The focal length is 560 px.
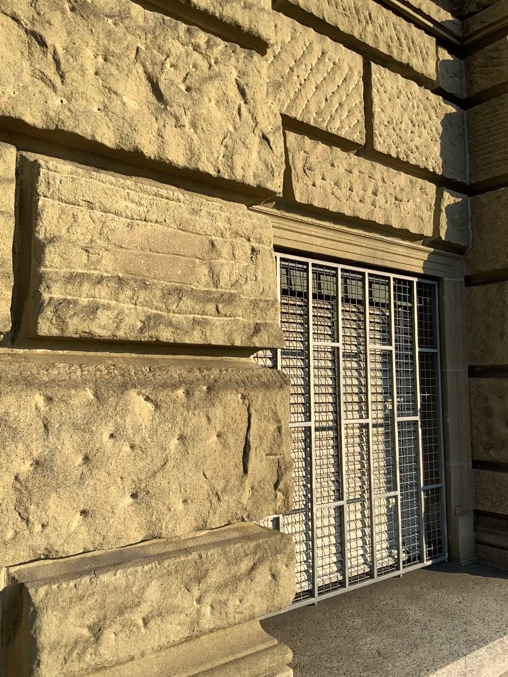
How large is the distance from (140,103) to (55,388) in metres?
0.80

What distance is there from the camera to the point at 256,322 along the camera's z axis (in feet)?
5.58

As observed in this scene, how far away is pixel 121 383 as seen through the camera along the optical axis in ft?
4.65

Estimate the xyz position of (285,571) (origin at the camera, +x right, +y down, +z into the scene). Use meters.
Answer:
(0.10, 0.72, 1.68)

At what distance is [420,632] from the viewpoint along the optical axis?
211cm

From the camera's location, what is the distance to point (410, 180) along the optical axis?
287 cm

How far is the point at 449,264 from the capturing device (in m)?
3.12

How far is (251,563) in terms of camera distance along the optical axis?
1.59 metres

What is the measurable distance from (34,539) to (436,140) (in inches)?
111

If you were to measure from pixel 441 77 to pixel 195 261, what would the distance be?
227cm

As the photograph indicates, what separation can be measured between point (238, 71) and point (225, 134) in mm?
223

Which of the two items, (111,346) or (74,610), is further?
(111,346)

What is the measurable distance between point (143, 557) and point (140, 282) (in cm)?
72

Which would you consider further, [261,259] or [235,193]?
[235,193]

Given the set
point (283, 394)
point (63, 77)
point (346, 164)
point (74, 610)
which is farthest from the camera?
point (346, 164)

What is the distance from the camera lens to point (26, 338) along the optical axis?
1.35m

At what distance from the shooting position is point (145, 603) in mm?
1374

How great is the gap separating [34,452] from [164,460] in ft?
1.09

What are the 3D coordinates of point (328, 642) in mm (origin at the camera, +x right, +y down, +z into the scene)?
(270, 1119, 2018)

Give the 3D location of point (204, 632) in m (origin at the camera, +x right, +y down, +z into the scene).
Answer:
(-0.13, 0.81, 1.51)

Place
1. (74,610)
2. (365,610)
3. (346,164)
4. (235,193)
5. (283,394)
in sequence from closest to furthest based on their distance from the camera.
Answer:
(74,610), (283,394), (235,193), (365,610), (346,164)

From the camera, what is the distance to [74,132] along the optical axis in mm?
1403

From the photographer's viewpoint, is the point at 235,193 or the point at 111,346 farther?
the point at 235,193
